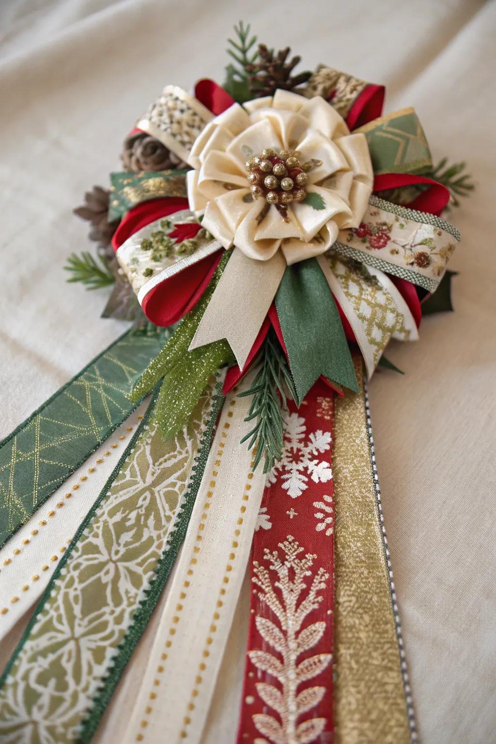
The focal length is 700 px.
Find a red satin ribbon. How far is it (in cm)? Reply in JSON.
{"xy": [424, 198], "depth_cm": 36.8}
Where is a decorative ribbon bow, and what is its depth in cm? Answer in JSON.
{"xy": [288, 225], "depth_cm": 34.6}
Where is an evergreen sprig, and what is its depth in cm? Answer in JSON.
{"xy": [269, 404], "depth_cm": 33.8}
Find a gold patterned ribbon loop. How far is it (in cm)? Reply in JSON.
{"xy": [368, 306], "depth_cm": 34.7}
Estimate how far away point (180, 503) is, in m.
0.324
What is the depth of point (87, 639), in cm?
29.1
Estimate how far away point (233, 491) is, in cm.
32.5
